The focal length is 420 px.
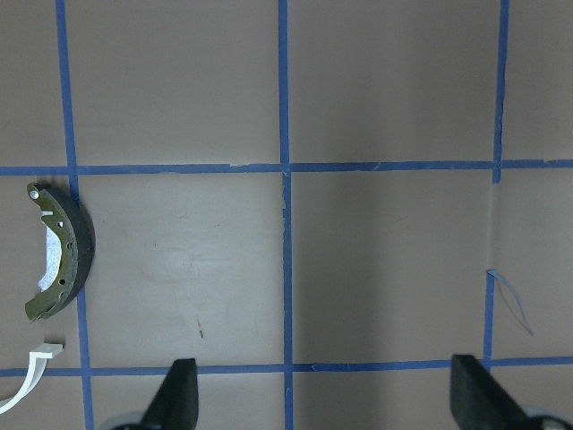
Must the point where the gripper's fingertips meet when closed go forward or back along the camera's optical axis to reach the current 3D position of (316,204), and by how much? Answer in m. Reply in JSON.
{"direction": "forward", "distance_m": 0.316}

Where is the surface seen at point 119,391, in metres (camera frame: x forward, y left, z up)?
(0.498, 0.203, -0.211)

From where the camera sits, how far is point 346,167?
1.547 ft

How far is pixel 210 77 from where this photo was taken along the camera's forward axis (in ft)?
1.50

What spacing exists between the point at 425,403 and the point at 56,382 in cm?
44.7

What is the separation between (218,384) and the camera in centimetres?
49.9

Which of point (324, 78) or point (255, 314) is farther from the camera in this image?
point (255, 314)

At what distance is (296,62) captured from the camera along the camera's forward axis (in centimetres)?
45.7

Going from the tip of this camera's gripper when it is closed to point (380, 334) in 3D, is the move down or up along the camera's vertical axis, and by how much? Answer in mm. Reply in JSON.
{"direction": "down", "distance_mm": 84}

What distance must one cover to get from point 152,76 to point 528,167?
1.433ft

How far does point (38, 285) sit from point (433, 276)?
1.497ft

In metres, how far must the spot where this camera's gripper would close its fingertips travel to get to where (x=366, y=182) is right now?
0.34

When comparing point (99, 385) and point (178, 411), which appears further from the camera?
point (99, 385)

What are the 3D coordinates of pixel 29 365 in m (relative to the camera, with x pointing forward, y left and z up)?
(0.469, 0.294, -0.169)

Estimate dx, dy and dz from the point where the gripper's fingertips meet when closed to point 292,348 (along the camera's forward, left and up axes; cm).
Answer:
(33.6, 0.8, -10.0)

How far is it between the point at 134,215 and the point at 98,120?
0.367ft

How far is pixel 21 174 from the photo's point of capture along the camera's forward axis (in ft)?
1.52

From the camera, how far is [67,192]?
0.47 meters

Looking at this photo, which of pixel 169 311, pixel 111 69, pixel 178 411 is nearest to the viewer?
pixel 178 411

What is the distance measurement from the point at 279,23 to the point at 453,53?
19.5cm

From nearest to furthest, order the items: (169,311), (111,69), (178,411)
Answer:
1. (178,411)
2. (111,69)
3. (169,311)

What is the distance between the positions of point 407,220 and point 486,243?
98mm

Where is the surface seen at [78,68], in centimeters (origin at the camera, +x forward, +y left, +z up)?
(45.3, 23.0, 16.2)

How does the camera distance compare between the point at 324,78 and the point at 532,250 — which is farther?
the point at 532,250

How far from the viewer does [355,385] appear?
0.50m

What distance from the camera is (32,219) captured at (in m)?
0.47

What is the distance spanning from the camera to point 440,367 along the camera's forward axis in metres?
0.50
